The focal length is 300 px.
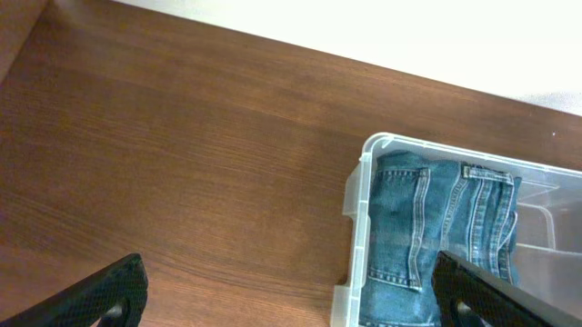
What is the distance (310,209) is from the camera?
1.513ft

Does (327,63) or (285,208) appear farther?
(327,63)

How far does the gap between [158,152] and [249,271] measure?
23.0cm

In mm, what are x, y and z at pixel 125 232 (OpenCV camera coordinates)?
(-240, 98, 424)

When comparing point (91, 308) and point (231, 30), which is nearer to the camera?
point (91, 308)

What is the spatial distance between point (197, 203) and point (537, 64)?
0.583 metres

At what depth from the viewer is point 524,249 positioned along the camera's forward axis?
477 mm

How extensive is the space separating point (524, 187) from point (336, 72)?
34.2 centimetres

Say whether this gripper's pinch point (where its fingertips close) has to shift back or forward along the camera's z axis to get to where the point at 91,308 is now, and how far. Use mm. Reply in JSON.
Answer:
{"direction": "back", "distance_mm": 25}

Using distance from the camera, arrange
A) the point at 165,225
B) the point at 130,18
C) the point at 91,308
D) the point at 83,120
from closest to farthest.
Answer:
the point at 91,308 < the point at 165,225 < the point at 83,120 < the point at 130,18

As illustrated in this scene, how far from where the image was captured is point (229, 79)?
1.665 ft

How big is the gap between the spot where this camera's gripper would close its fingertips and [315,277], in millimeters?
366

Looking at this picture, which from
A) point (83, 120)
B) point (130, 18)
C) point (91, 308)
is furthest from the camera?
point (130, 18)

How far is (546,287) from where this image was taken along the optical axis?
465 mm

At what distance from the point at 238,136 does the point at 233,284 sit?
22.6 cm

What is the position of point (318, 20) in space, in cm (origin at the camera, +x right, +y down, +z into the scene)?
(4.4, -23.5, 48.0)

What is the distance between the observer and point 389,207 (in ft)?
1.202

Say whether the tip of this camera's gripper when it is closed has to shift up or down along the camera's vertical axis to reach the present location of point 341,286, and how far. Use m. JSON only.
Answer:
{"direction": "down", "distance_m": 0.138}

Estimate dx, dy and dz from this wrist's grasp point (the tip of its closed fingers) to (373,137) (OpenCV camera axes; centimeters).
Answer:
(10.0, -6.6, 26.2)

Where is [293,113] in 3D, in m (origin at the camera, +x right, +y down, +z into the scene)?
(0.002, -0.086, 0.503)

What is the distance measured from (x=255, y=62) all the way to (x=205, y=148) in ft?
0.593

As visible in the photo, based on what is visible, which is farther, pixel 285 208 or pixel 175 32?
pixel 175 32

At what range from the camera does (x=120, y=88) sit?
483 millimetres

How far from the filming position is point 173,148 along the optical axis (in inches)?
18.30

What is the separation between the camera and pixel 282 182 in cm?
46.8

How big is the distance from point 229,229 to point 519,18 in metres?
0.506

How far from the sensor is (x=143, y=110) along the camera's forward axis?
47.6 cm
